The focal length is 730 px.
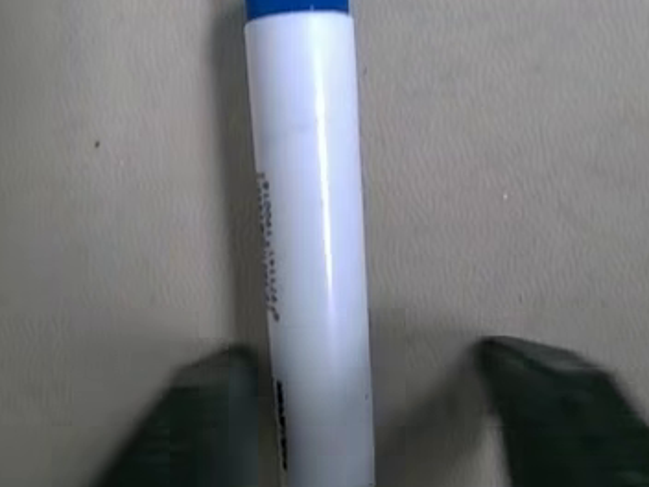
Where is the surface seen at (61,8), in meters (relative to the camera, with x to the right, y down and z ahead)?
(-0.036, -0.032, 0.099)

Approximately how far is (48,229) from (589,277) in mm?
80

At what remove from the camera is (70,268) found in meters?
0.10

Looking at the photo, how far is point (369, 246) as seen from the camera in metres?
0.11

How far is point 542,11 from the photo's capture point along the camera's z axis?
0.10 metres

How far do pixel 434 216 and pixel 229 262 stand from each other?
30 mm

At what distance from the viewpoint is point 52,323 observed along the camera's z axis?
4.18 inches

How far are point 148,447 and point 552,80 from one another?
0.07m

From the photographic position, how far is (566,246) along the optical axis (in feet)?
0.36

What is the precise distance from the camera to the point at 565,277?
0.11 meters

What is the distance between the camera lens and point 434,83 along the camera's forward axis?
0.339 ft

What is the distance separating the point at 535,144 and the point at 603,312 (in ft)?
0.09

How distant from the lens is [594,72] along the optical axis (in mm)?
105

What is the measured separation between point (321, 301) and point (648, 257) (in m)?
0.05

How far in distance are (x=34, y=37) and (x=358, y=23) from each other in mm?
45

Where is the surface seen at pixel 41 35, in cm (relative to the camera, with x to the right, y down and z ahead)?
(-3.9, -2.9, 9.9)

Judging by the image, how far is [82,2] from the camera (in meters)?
0.10

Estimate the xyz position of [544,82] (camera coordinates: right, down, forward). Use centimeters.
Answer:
(3.1, -2.3, 10.4)
